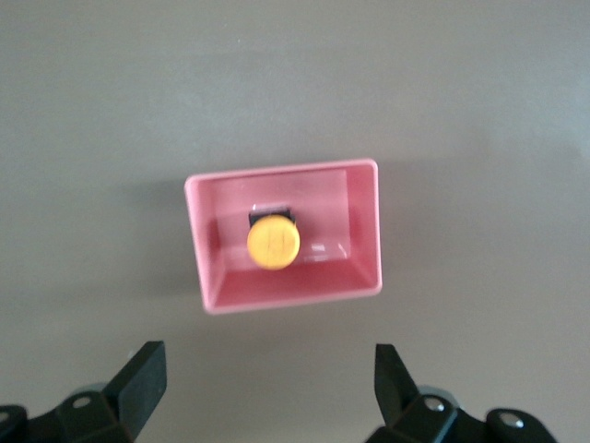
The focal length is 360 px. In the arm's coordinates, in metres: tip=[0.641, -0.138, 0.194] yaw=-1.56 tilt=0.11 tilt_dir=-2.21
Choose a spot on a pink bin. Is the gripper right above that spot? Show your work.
Pink bin: pixel (372, 231)
Where the gripper would land: (267, 250)
Gap right in the image ≈ 0.085 m
Gap up in the image ≈ 0.027 m
Image right, in the arm's axes = (cos(yaw), sin(yaw)) = (cos(-1.56), sin(-1.56)) = (0.011, -1.000)
Image up, in the arm's axes = (-sin(yaw), cos(yaw)) = (1.000, 0.011)
Move = gap right · image right + gap up · image up = 0.085 · (0.011, -1.000) + 0.027 · (1.000, 0.011) = (0.028, -0.085) m
New position = tip + move = (0.641, -0.138) + (0.028, -0.085) = (0.669, -0.223) m
Length of the move = √(0.028² + (-0.085)²) = 0.089 m
Lined up (within 0.02 m)? 0.089 ≥ 0.02, so no
